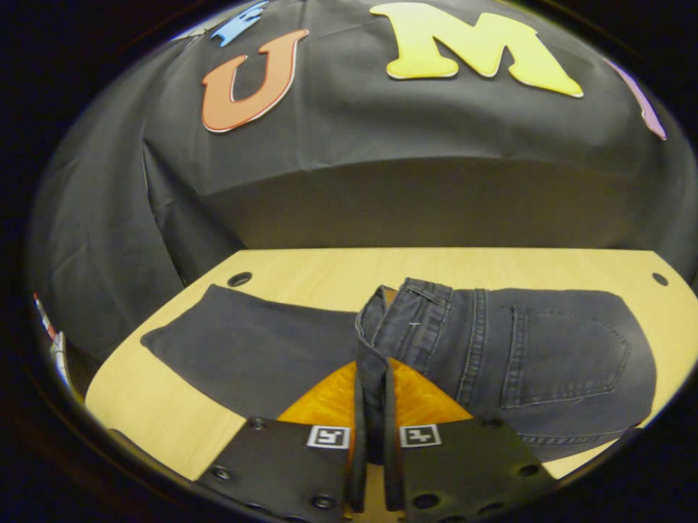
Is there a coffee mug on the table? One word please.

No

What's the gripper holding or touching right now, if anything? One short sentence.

It has the waistband of a pair of dark jeans between its fingers.

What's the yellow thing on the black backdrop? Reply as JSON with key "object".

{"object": "letter M"}

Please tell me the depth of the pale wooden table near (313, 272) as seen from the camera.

It's 40.7 cm away.

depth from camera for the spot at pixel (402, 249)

Its depth is about 44.3 cm.

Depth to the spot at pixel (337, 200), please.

Its depth is about 43.5 cm.

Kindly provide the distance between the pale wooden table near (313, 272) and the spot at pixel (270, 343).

19.3 cm

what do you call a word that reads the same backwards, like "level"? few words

A palindrome

